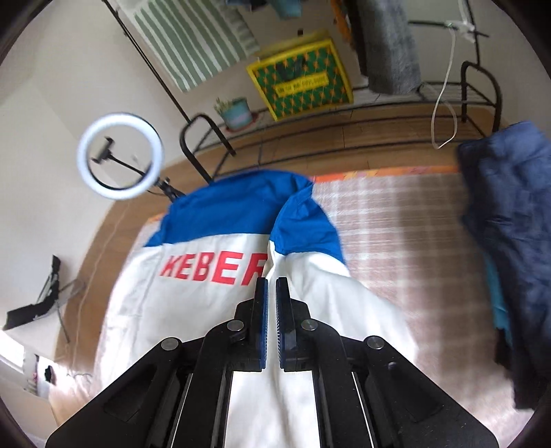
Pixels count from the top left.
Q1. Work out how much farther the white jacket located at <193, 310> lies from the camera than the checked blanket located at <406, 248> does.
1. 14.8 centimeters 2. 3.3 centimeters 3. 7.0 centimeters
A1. 3. 7.0 centimeters

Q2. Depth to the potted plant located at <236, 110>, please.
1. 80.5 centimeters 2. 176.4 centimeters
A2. 1. 80.5 centimeters

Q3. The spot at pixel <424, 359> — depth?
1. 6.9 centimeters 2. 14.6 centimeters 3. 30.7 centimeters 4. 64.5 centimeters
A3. 2. 14.6 centimeters

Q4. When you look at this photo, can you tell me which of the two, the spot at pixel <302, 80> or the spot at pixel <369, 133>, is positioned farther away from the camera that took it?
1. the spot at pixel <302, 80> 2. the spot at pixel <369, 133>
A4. 2. the spot at pixel <369, 133>

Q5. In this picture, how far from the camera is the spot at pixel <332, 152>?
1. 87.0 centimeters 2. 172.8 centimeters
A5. 1. 87.0 centimeters

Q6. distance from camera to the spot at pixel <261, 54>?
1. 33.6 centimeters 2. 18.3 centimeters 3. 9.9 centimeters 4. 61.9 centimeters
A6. 4. 61.9 centimeters

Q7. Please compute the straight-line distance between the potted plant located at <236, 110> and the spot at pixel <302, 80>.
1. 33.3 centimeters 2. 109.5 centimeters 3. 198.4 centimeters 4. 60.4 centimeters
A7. 1. 33.3 centimeters

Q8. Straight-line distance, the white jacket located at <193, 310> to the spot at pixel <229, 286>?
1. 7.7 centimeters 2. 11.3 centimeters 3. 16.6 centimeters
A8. 1. 7.7 centimeters

